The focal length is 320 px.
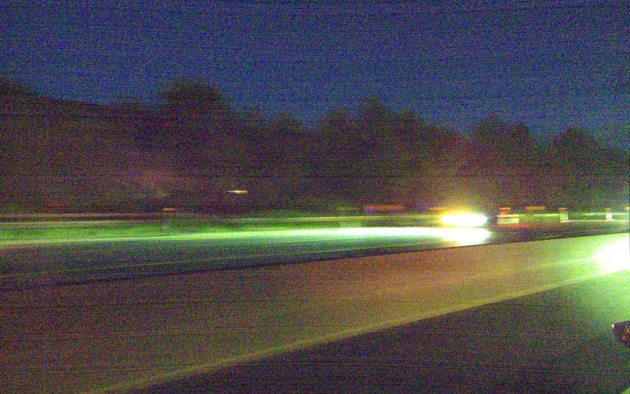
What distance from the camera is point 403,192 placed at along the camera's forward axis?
34.9 metres

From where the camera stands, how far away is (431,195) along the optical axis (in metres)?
37.4

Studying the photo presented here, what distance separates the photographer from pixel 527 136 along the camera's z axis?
5207 cm

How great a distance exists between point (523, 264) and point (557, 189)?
2415 inches

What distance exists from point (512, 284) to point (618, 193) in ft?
258

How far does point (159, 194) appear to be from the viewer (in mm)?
23173

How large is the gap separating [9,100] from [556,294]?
103ft

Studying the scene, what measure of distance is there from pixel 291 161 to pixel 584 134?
62.1 metres

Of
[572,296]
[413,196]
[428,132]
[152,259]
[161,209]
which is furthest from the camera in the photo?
[428,132]

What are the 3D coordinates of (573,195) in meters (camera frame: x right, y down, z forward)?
(45.25, -0.71, 57.01)

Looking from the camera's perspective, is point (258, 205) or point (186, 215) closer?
point (186, 215)

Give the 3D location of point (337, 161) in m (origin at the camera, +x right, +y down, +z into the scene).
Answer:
(2.11, -3.93, 34.50)

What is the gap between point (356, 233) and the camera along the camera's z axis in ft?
55.3

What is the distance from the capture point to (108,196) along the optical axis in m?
21.6

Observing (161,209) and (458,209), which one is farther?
(458,209)

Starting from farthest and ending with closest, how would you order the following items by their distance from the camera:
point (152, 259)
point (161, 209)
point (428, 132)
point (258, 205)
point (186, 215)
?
point (428, 132)
point (258, 205)
point (161, 209)
point (186, 215)
point (152, 259)

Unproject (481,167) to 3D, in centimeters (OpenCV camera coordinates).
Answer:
(2348, -433, 4615)

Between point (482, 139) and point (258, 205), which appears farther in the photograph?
point (482, 139)

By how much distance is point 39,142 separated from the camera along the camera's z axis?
19947 millimetres

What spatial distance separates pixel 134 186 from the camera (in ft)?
75.3

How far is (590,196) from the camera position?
56.2 m

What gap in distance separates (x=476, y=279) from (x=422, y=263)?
1.12 metres

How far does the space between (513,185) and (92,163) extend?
5030 centimetres
